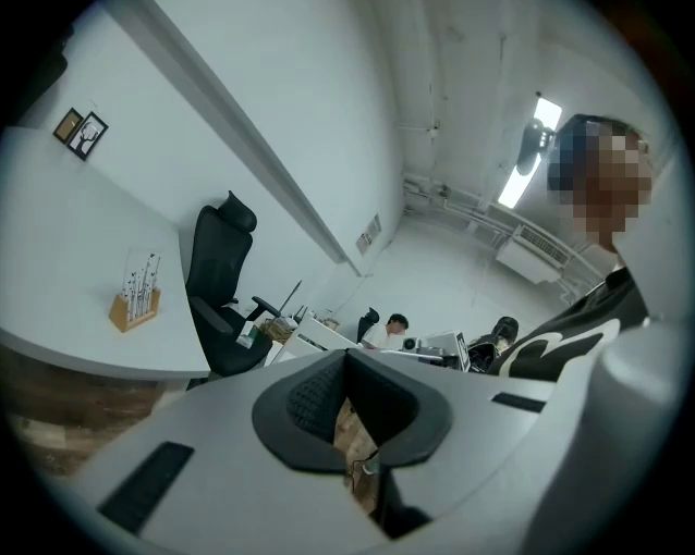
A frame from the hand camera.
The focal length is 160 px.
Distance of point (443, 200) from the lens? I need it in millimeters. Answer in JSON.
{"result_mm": 2119}
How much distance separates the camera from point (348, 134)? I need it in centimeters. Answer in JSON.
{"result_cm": 111.6}
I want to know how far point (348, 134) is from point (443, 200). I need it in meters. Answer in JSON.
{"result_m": 1.756}
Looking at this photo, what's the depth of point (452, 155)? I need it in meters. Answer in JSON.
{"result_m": 1.498}
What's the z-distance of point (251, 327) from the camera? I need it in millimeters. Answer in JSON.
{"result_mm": 873}
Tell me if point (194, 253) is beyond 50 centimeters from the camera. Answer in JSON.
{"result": true}
